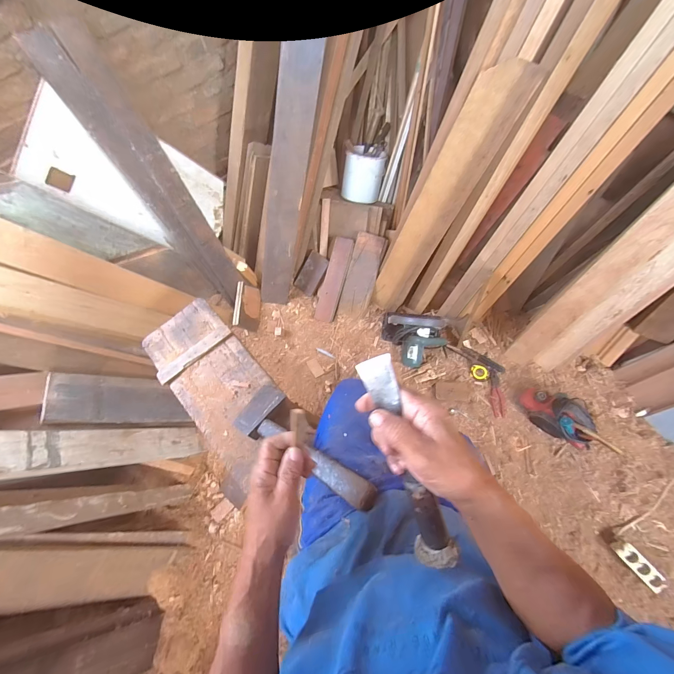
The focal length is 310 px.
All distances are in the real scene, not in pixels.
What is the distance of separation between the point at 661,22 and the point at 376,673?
1123 mm

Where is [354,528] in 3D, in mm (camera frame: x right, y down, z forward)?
(26, 284, 458)

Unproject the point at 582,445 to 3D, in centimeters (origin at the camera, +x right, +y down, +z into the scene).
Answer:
(94.0, 41.4, 118.0)

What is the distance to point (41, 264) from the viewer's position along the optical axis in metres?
0.863

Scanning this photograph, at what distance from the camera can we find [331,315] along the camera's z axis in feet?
4.569

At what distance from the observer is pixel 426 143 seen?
1.111 metres

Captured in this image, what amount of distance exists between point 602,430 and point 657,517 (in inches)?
12.48

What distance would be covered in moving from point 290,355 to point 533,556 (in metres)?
1.132

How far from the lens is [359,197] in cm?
135.9

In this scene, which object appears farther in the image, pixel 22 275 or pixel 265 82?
pixel 265 82

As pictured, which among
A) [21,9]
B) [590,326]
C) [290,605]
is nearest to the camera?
[290,605]

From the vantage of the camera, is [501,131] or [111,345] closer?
[501,131]

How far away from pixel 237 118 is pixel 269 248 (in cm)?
46.0

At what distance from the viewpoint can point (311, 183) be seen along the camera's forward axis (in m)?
1.156

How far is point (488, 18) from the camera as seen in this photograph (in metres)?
0.716

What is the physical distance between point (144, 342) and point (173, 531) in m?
0.615

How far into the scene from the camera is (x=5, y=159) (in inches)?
36.32

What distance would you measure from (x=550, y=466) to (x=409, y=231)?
1.032 metres

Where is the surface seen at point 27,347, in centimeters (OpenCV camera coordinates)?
(-83.3, 2.8, 83.0)

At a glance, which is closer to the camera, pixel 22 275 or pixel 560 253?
pixel 22 275

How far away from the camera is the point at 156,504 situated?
949 millimetres

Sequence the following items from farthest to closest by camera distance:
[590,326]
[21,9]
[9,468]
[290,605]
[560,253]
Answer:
[560,253] > [590,326] > [21,9] > [9,468] > [290,605]

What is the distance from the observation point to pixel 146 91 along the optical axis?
1041 mm
